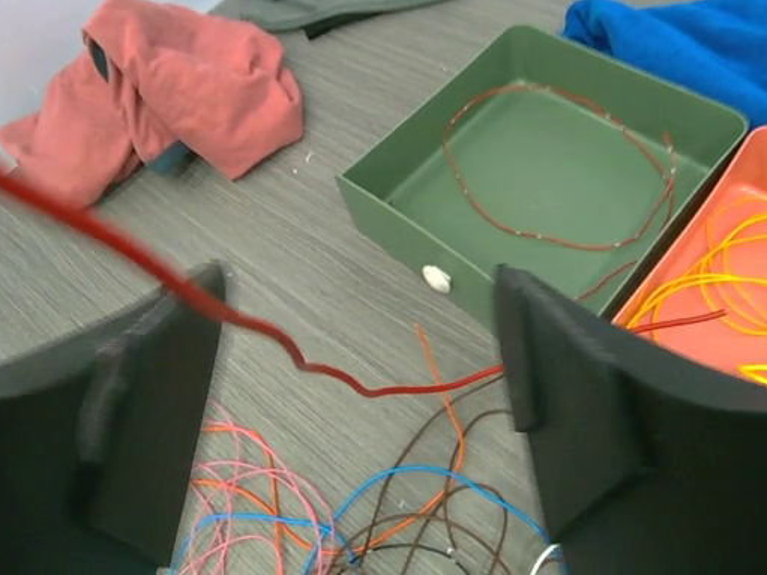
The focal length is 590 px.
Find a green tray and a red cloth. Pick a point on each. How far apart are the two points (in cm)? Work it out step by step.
Green tray: pixel (553, 168), depth: about 43.7 cm
Red cloth: pixel (201, 80), depth: about 46.0 cm
Offset across the image: about 27.8 cm
Depth offset = 46.0 - 43.7 = 2.3 cm
Distance = sqrt(offset across the image^2 + depth offset^2) = sqrt(27.8^2 + 2.3^2) = 27.9 cm
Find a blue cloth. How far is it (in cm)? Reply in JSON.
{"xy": [736, 48], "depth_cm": 40.6}
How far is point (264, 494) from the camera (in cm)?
34.6
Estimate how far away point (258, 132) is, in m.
0.478
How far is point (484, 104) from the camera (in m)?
0.478
